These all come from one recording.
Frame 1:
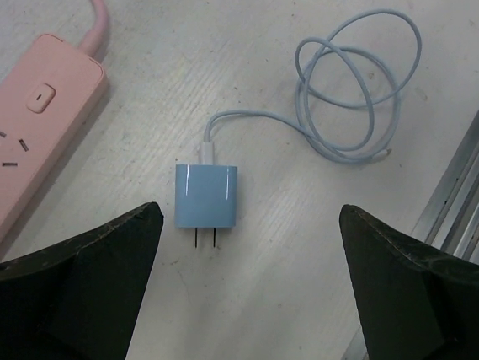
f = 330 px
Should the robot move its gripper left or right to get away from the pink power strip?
Right
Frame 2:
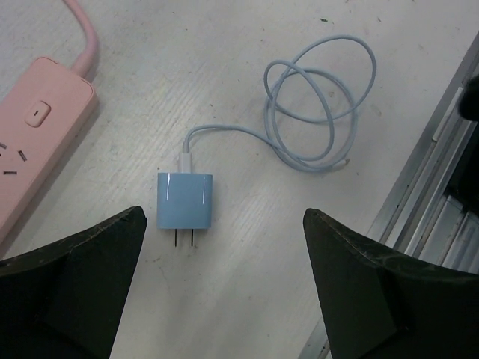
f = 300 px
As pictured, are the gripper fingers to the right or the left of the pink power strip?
Right
